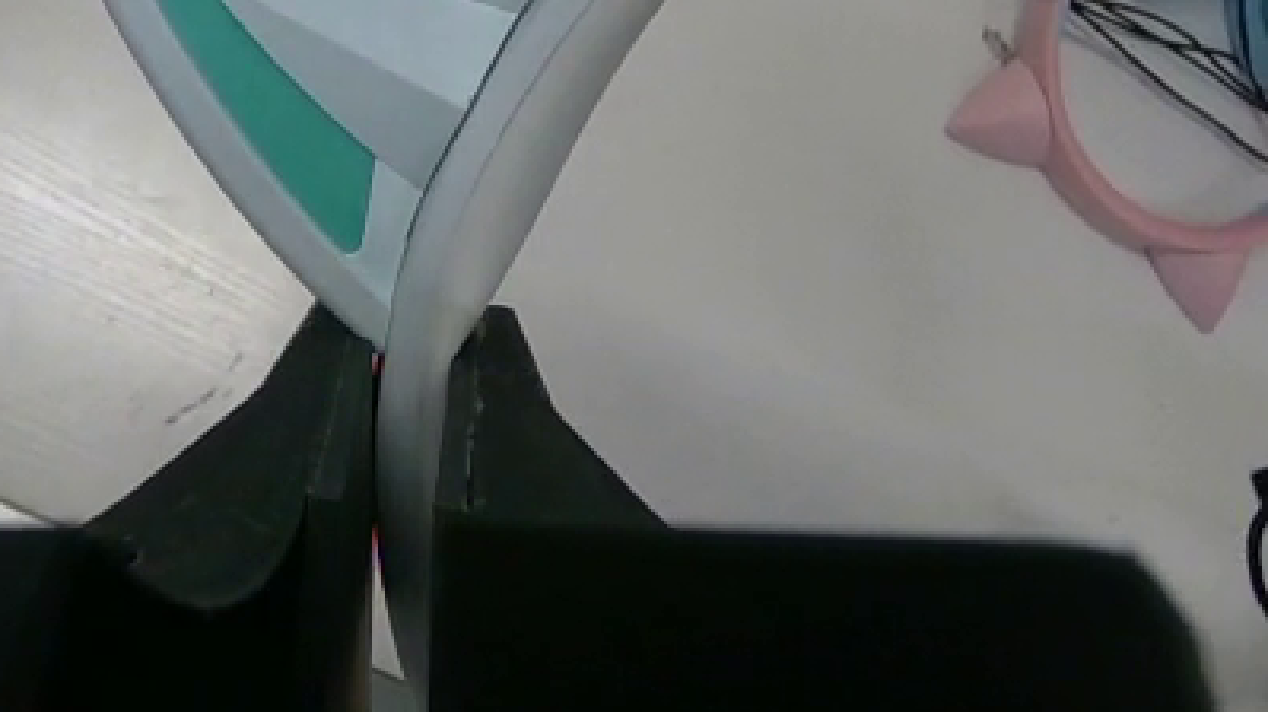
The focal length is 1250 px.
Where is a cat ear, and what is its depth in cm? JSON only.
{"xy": [999, 122], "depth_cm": 59.8}
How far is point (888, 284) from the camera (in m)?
0.586
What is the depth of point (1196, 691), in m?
0.032
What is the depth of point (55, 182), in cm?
51.4
